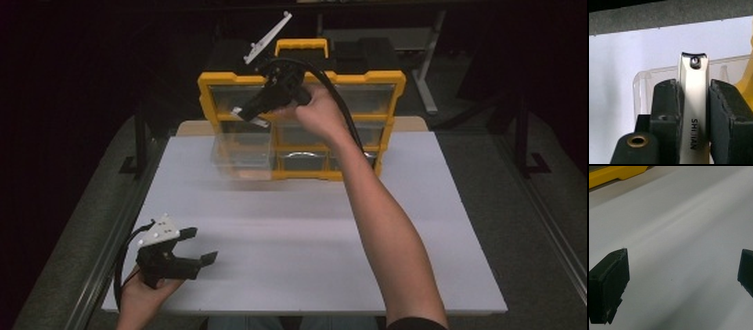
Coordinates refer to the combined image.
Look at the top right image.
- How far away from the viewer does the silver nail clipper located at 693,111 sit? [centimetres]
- It's roughly 9.3 centimetres from the lens.
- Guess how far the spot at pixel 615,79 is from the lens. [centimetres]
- Its depth is about 45.0 centimetres.
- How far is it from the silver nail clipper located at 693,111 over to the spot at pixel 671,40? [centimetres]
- About 40.6 centimetres, straight-line.
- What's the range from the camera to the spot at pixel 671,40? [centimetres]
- Depth: 48.9 centimetres.
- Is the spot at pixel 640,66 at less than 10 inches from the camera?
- no
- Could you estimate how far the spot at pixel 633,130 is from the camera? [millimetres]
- I'd estimate 402 millimetres.
